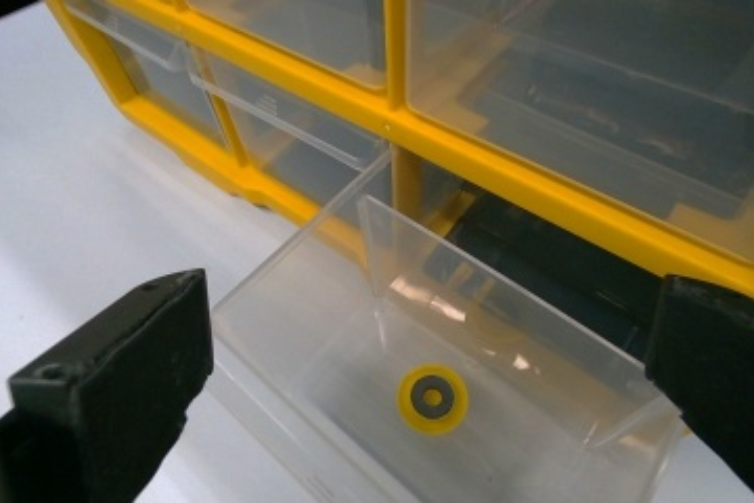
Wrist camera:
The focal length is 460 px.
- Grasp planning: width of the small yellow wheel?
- ~0.028 m.
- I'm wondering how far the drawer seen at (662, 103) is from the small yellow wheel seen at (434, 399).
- ~0.136 m.
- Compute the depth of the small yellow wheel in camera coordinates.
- ~0.191 m.
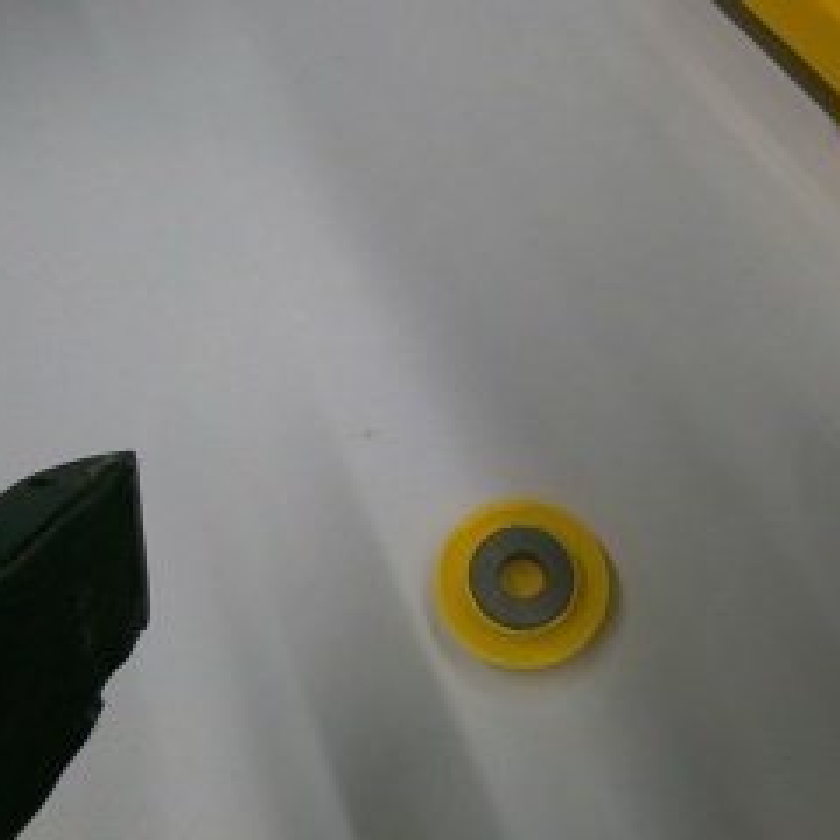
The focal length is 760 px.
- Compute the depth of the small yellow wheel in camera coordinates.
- ~0.134 m.
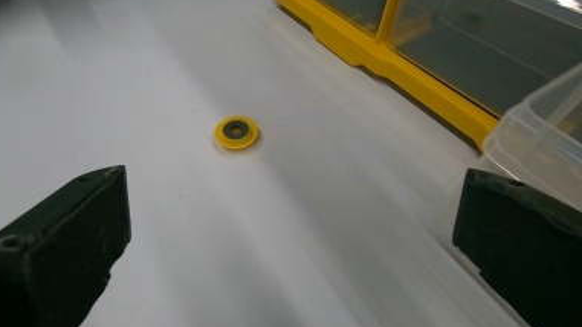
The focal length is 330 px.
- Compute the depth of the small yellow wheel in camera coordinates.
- ~0.231 m.
